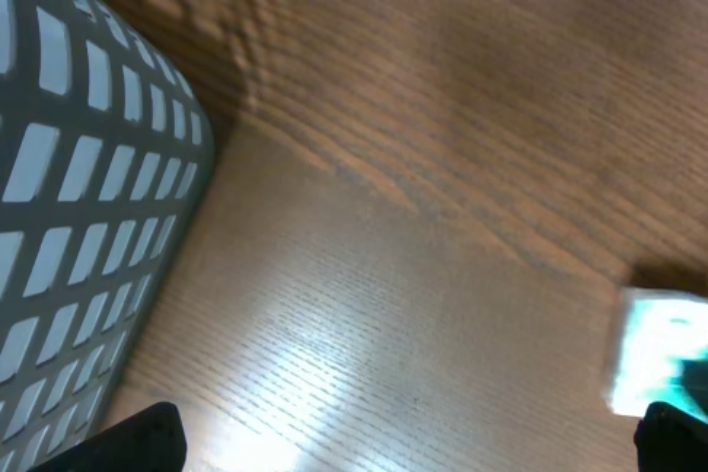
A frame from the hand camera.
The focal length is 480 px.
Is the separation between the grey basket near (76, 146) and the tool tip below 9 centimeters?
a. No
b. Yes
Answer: a. No
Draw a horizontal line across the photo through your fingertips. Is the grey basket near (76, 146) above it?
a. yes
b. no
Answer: a. yes
